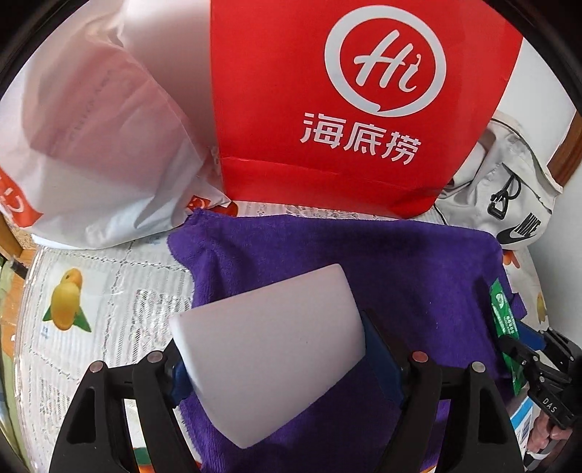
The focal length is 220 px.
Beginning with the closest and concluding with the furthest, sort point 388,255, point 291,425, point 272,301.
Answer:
point 272,301 < point 291,425 < point 388,255

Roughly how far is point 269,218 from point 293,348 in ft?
0.330

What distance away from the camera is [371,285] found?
182 millimetres

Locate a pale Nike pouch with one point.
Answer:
[509,203]

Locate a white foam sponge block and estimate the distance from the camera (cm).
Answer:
(272,345), 8.2 cm

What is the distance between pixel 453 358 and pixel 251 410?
0.196 m

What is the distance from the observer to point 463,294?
0.189 meters

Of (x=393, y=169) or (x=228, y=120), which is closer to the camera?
(x=228, y=120)

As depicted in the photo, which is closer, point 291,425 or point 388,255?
point 291,425

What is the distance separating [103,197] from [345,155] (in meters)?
0.182

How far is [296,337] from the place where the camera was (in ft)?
0.286

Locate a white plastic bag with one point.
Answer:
(102,146)

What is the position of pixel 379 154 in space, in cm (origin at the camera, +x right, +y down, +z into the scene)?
(7.4, -7.9, 15.6)

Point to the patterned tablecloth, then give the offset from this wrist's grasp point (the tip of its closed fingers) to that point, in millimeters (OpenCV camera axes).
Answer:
(110, 291), offset (-155, -1, 18)

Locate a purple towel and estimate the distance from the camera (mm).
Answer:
[400, 262], 195 mm

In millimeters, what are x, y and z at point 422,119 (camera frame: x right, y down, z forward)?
(100, -99, 121)

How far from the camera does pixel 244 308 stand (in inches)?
3.29

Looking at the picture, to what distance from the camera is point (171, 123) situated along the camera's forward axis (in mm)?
131

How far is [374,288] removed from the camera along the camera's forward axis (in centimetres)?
18.1

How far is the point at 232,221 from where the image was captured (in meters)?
0.156

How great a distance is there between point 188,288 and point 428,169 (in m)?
0.229

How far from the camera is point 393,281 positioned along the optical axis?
0.187m

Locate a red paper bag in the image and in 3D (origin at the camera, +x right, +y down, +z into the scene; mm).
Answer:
[346, 108], at (40, -98, 125)
